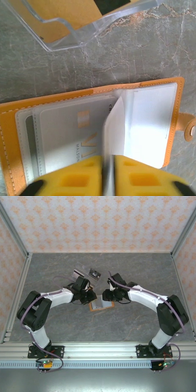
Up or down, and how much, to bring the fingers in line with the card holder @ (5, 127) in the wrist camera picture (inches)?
1.0 up
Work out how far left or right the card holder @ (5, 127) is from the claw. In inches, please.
2.0 left
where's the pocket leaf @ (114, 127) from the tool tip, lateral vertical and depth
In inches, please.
0.2 right, 0.2 up and 1.0 forward
